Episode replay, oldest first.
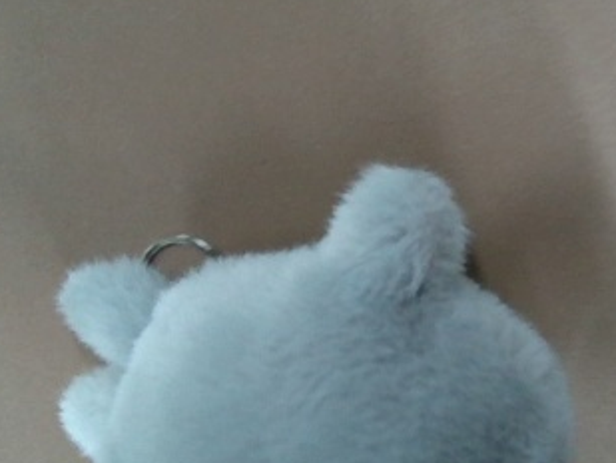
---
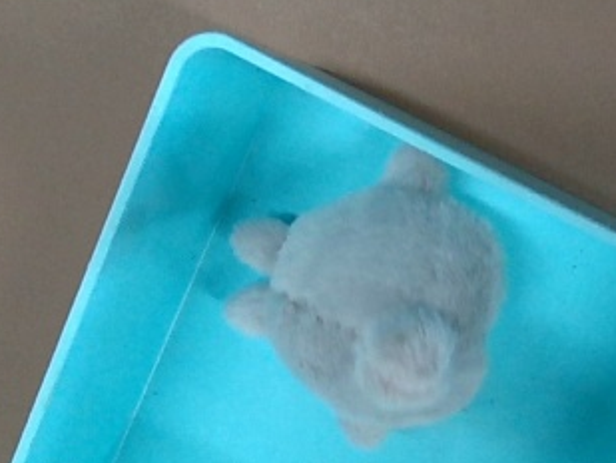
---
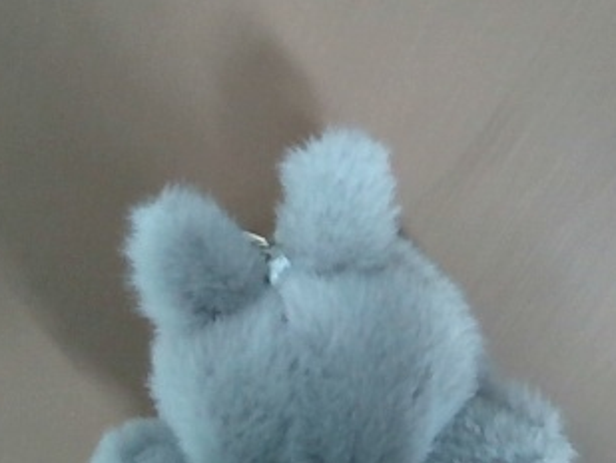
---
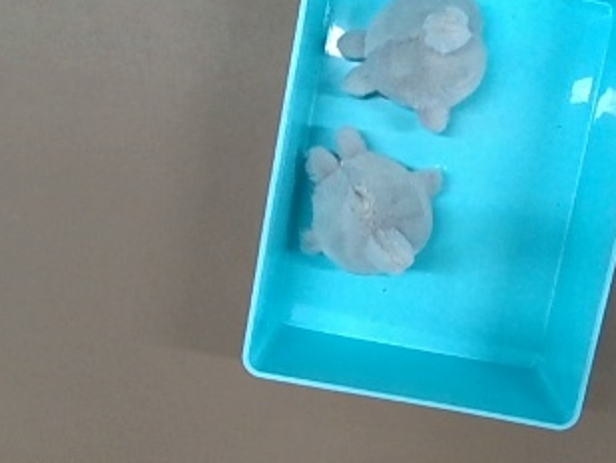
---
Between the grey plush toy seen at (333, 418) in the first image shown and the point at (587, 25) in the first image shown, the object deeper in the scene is the point at (587, 25) in the first image shown.
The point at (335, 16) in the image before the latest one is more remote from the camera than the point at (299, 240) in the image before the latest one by 1.6 inches.
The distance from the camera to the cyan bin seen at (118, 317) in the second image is 11.2 inches.
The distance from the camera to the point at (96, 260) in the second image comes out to 9.6 inches.
